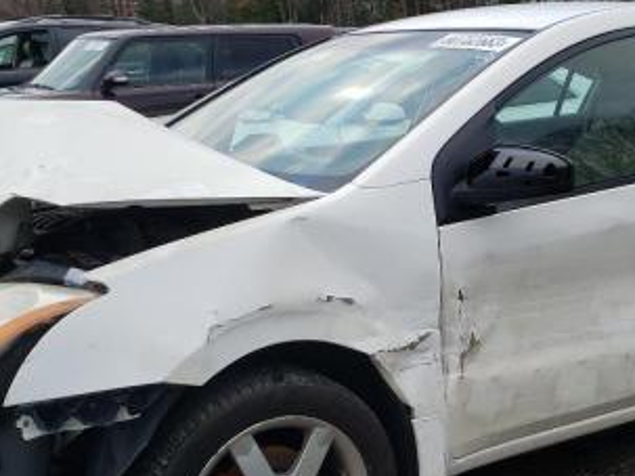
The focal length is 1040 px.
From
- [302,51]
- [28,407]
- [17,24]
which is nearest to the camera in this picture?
[28,407]

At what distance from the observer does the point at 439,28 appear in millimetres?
3849

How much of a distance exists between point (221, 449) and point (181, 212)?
0.71 m

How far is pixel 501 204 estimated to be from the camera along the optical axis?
10.3 ft

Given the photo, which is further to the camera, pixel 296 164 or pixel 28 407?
pixel 296 164

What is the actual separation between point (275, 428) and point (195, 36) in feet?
26.4

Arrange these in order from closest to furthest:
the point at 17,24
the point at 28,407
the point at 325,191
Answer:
the point at 28,407 < the point at 325,191 < the point at 17,24

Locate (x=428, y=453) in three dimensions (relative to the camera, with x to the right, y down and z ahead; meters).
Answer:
(0.33, 0.65, 3.07)

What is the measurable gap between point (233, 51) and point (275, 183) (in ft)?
25.0

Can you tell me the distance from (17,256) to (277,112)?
1.14 meters

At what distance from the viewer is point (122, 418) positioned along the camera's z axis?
2.64m

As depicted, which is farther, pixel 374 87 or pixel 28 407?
pixel 374 87

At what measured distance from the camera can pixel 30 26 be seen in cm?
1278

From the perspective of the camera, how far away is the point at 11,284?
2893mm

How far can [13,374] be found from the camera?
255 cm

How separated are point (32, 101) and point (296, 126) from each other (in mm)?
990

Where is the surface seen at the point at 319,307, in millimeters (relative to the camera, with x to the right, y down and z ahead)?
(7, 189, 2845)

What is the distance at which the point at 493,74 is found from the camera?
10.8 ft

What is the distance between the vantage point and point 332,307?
9.40 ft

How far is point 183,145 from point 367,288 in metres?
0.79

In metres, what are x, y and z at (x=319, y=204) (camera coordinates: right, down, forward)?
(0.01, -0.09, 2.94)

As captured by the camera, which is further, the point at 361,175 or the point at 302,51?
the point at 302,51

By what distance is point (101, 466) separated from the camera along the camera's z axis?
9.12 ft
